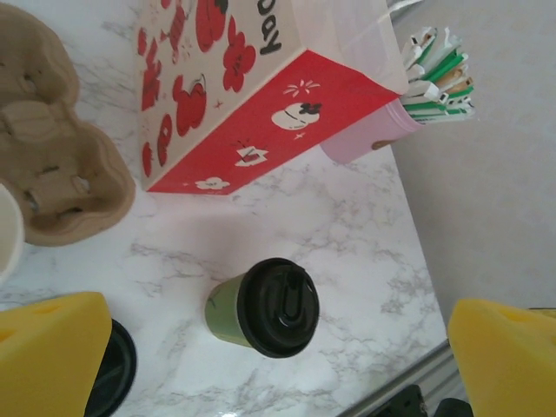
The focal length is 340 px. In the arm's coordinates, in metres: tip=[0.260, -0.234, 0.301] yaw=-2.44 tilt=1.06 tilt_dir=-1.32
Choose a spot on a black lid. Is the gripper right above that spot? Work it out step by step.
Black lid: at (279, 299)
Spot straight below the gripper: (86, 332)
Offset right in the picture ≈ 0.127 m
Offset up in the picture ≈ 0.031 m
Picture right, in the arm's axes = (cos(yaw), sin(yaw)) = (cos(-2.44), sin(-2.44)) = (-0.764, -0.645)
Picture up, in the arm's axes = (-sin(yaw), cos(yaw)) = (0.645, -0.764)
Move = offset right × picture right + offset up × picture up = 0.127 × (-0.764, -0.645) + 0.031 × (0.645, -0.764) = (-0.077, -0.106) m
Target = tip + move = (0.260, -0.234) + (-0.077, -0.106) = (0.183, -0.340) m
Length of the move = √((-0.077)² + (-0.106)²) = 0.131 m
Lined up (within 0.02 m)? 0.131 ≥ 0.02, so no
